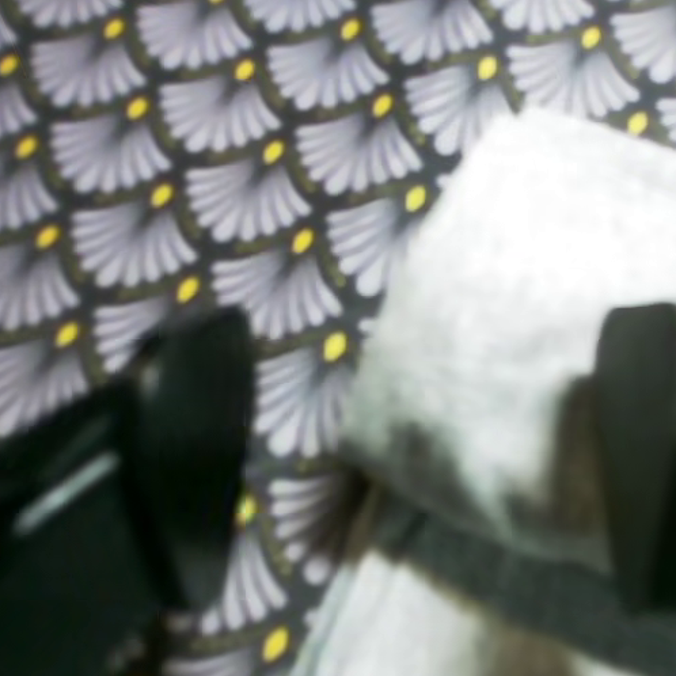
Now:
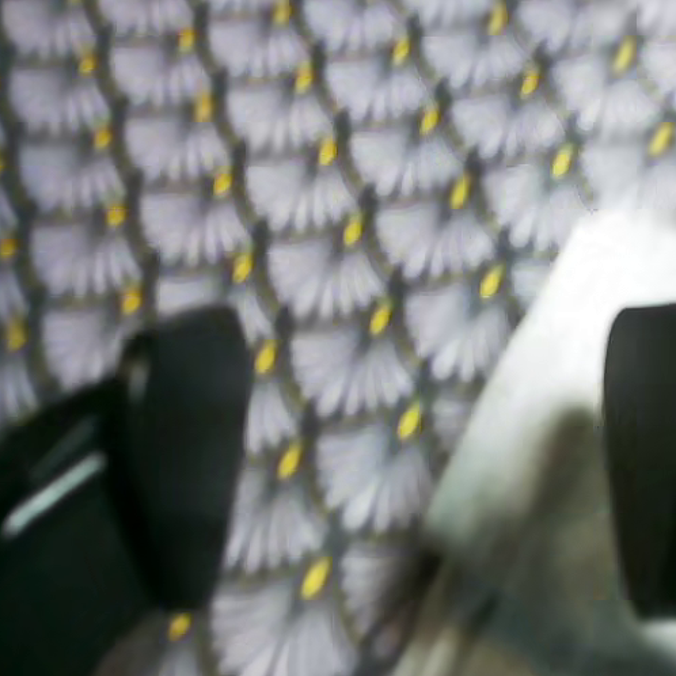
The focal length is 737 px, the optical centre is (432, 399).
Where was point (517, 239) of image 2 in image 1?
[444, 147]
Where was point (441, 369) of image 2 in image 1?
[368, 286]
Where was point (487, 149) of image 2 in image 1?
[411, 54]
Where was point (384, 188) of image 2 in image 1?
[305, 101]
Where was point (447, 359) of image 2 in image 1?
[373, 275]
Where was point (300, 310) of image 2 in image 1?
[221, 232]
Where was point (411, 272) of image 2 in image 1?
[334, 187]
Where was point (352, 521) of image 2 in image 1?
[279, 447]
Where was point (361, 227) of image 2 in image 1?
[282, 143]
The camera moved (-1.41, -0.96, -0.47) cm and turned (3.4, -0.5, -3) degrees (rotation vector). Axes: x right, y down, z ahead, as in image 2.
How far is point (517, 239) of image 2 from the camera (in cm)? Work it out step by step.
Same point in image 1: (444, 147)
Lens distortion: small
With the camera's turn undone = (444, 147) rotated by (-3.4, 0.5, 3) degrees = (462, 196)
Parallax in x = 462 − 517 = -55 px
Pixels from centre = 462 − 432 = 30 px
Depth = (focal length × move right − pixels from centre × move ahead) ÷ parallax = (737 × (-1.41) − 30 × (-0.47)) ÷ (-55) = (-1039.17 − (-14.1)) ÷ (-55) = -1025.07 ÷ (-55) = 18.6 cm
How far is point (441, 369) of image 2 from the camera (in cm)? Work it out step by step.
Same point in image 1: (368, 286)
Lens distortion: small
With the camera's turn undone = (368, 286) rotated by (-3.4, 0.5, 3) degrees = (380, 327)
Parallax in x = 380 − 441 = -61 px
Pixels from centre = 380 − 432 = -52 px
Depth = (focal length × move right − pixels from centre × move ahead) ÷ parallax = (737 × (-1.41) − (-52) × (-0.47)) ÷ (-61) = (-1039.17 − 24.44) ÷ (-61) = -1063.61 ÷ (-61) = 17.4 cm
